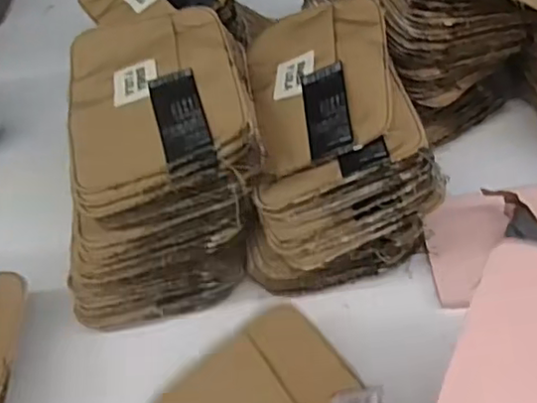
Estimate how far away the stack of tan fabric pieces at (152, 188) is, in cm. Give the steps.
Edge pixels: (164, 13), (164, 318)
True size ≈ 25.3 cm
Apparent size = 318 − 13 = 305 px
Focal length ≈ 640 px
Depth = focal length × true size / apparent size = 640 × 25.3 / 305 = 53.1 cm
